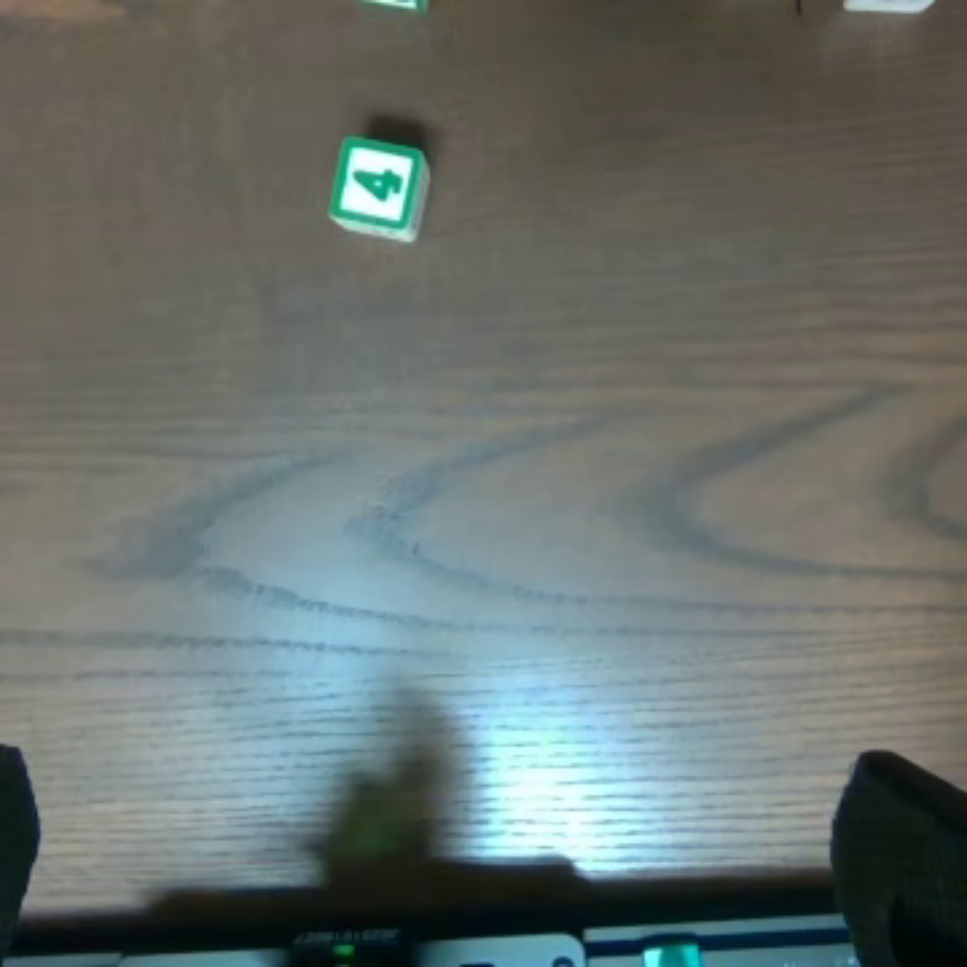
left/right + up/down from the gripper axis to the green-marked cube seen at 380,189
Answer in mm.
Left by 16 millimeters, then up by 30 millimeters
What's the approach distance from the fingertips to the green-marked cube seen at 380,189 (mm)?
257 millimeters
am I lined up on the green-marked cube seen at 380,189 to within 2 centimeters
No
